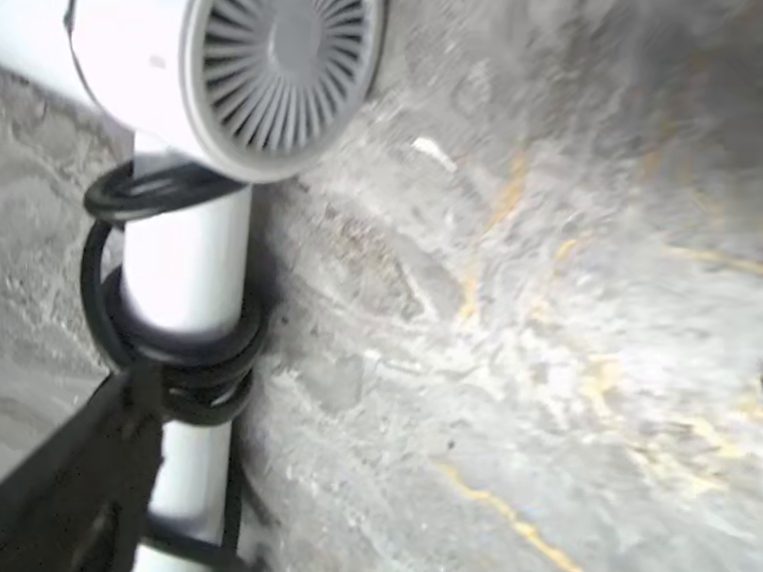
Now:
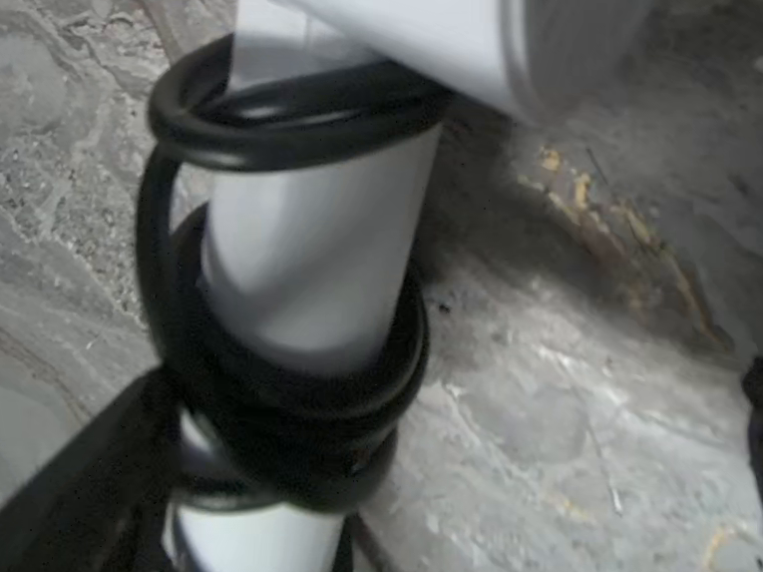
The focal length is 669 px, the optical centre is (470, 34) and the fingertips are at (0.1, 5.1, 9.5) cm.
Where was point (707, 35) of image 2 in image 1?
[393, 131]
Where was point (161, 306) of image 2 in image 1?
[98, 322]
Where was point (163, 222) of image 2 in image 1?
[97, 269]
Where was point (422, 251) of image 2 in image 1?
[266, 279]
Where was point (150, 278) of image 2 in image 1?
[90, 304]
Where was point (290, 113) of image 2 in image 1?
[153, 189]
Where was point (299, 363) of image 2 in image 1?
[183, 338]
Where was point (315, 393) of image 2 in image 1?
[191, 351]
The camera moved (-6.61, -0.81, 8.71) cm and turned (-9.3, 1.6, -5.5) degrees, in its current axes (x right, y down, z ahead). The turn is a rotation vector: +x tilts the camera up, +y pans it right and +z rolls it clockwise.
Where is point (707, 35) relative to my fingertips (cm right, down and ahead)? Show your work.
Match in image 1: (393, 131)
Lens distortion: small
Without the rotation = (393, 131) rotated by (9.3, -1.6, 5.5) degrees = (371, 13)
Parallax in x = 371 - 707 = -336 px
Pixels from centre = 371 - 470 = -99 px
Depth = (focal length * move right - pixels from centre * move ahead) / parallax = (669 * (-6.61) - (-99) * 8.71) / (-336) = (-4422.09 - (-862.29)) / (-336) = -3559.8 / (-336) = 10.6 cm
Right of the camera = (x - centre x) * depth / focal length = (707 - 470) * 10.6 / 669 = 3.8 cm
Down from the camera = (y - centre y) * depth / focal length = (35 - 34) * 10.6 / 669 = 0.0 cm
From the fingertips = (right, down, depth) - fingertips = (3.8, 0.0, 10.6) - (0.1, 5.1, 9.5) = (3.7, -5.1, 1.1) cm
Is that point where the fingertips would close? no
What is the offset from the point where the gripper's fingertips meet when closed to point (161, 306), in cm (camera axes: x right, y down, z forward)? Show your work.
Match in image 1: (98, 322)
Lens distortion: small, but non-square pixels can throw off triangulation
Estimated depth ~ 9.4 cm
Right of the camera ~ -4.3 cm
Down from the camera ~ 3.6 cm
From the fingertips = (right, down, depth) - fingertips = (-4.3, 3.6, 9.4) - (0.1, 5.1, 9.5) = (-4.4, -1.5, -0.1) cm
Is that point where the fingertips would close? maybe
